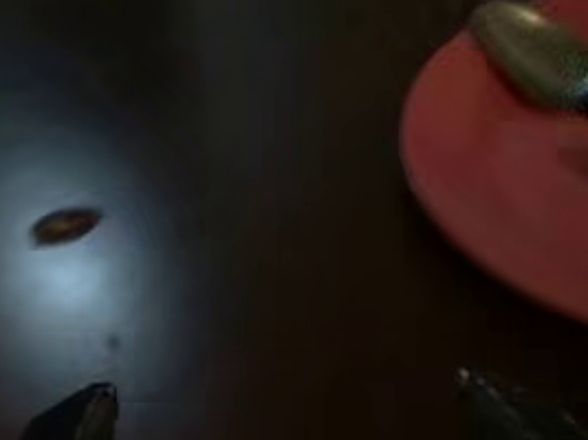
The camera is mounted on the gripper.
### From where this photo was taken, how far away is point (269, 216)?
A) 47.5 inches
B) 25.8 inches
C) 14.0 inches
C)

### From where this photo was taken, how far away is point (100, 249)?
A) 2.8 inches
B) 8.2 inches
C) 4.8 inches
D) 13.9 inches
D)

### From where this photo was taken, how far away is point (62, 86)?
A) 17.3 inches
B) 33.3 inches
A)

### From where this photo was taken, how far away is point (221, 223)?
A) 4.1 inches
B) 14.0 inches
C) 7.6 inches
B)

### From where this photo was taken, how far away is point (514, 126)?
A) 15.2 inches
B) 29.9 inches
A)

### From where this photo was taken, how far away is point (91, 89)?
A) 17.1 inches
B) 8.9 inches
A)

